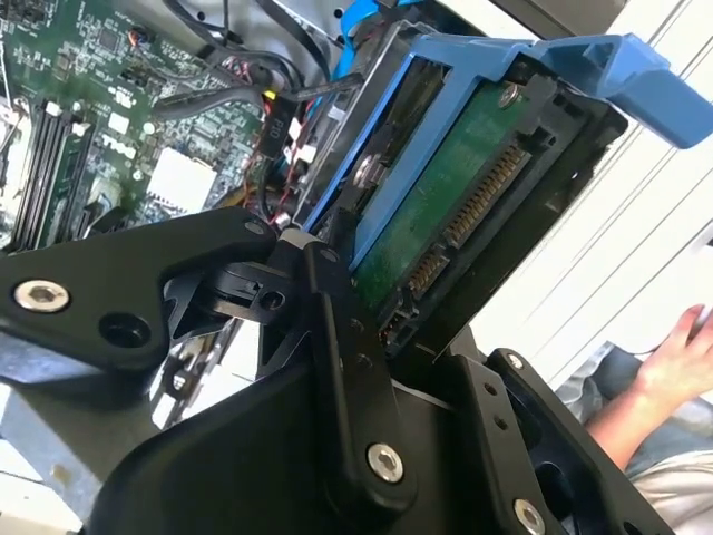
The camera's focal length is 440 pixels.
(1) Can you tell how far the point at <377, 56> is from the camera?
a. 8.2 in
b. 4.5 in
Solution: a
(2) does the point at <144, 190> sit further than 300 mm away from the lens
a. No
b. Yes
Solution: b
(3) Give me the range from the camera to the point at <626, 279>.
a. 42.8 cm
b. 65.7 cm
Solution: a
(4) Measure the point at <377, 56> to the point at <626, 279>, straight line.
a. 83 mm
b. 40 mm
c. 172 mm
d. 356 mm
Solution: d
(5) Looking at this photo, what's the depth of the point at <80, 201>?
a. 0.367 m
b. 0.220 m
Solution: a
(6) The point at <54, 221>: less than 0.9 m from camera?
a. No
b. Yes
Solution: b
